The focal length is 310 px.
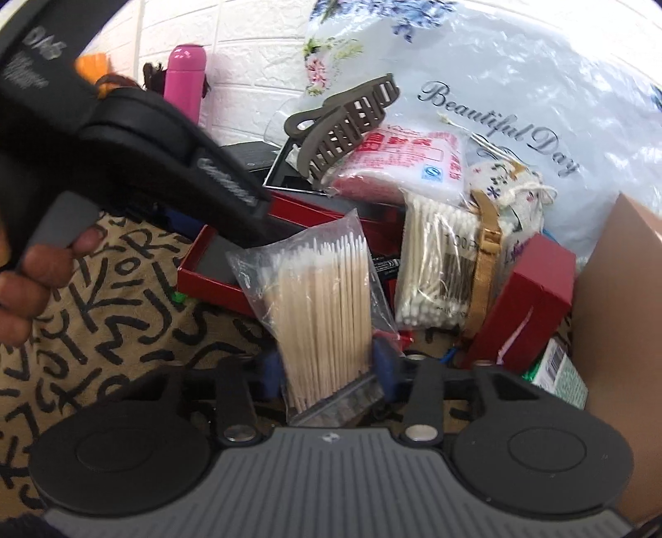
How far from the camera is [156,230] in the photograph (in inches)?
9.63

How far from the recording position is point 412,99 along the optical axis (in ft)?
0.879

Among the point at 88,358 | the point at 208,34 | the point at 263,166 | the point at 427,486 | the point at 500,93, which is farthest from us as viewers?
the point at 208,34

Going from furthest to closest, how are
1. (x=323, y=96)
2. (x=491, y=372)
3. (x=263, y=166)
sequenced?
(x=323, y=96) → (x=263, y=166) → (x=491, y=372)

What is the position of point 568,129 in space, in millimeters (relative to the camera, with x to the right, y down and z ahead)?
(210, -127, 193)

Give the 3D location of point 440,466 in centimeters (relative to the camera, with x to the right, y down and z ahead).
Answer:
(1.9, 3.5, 4.5)

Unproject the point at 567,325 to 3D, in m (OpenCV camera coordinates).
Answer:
(0.203, 0.047, 0.207)

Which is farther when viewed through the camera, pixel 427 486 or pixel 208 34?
pixel 208 34

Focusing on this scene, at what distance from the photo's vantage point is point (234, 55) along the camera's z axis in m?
0.371

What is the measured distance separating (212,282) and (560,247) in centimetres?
20.5

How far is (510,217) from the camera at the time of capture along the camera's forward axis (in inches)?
7.38

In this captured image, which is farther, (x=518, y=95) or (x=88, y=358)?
(x=518, y=95)

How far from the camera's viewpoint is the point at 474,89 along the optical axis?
229 millimetres

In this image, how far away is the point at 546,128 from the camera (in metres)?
0.207

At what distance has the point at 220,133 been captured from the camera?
45.3 centimetres

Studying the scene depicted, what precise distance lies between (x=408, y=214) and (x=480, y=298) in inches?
2.54

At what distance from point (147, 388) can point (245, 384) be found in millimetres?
28

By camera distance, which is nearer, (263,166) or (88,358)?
(88,358)

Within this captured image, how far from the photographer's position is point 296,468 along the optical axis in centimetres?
4.5

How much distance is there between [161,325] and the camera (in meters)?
0.168

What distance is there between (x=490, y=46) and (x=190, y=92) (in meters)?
0.409

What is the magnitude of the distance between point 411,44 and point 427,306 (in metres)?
0.254

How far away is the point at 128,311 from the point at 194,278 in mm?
63
